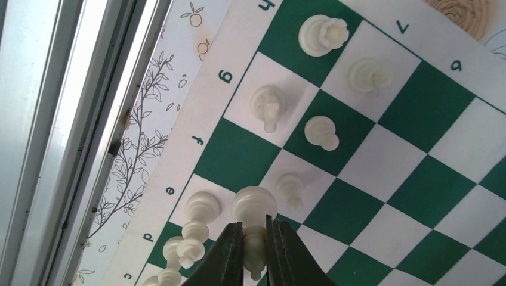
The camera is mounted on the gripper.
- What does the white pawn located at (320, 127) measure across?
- 1.5 centimeters
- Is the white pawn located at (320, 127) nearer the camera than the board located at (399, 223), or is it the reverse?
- The white pawn
